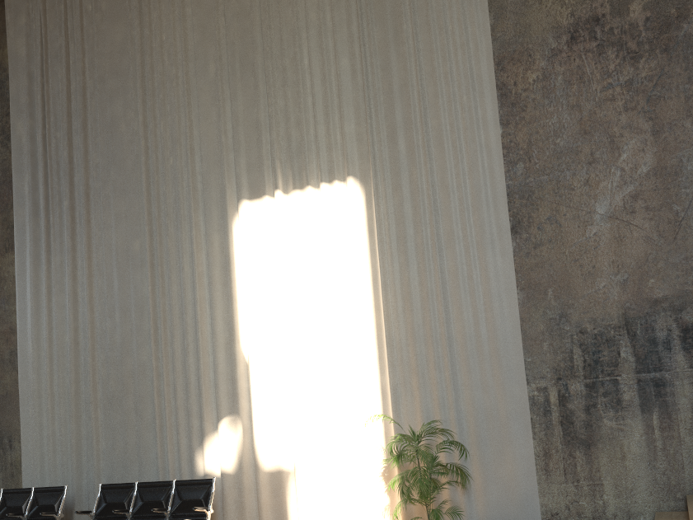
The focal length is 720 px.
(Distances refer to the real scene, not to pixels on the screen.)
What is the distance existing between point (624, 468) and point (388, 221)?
3.97 metres

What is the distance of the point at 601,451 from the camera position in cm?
769

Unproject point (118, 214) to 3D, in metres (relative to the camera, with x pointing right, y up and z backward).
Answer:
(-3.32, 0.64, -10.82)

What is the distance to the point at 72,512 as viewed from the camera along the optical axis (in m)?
10.4

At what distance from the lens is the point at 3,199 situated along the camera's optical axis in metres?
12.1

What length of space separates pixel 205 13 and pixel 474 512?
7.67 meters

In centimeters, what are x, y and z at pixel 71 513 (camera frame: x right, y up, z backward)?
(-407, -373, -1038)

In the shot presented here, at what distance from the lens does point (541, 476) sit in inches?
311

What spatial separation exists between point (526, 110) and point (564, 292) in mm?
2210

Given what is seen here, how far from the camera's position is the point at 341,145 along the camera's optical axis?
9.54 m

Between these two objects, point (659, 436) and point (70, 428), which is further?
point (70, 428)

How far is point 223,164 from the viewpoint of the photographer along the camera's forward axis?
10.2 meters

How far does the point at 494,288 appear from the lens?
8329mm

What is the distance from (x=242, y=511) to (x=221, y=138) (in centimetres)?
503

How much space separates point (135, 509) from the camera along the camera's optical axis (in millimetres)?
8879

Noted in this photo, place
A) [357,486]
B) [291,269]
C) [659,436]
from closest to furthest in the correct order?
1. [659,436]
2. [357,486]
3. [291,269]

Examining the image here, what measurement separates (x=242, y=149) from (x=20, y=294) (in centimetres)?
439

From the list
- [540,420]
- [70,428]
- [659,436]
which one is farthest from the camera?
[70,428]

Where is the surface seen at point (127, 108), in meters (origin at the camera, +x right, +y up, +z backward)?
(-3.20, 2.18, -11.07)

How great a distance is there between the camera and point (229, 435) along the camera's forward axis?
9.47m

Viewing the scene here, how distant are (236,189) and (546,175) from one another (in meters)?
4.07

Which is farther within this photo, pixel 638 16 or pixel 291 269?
pixel 291 269
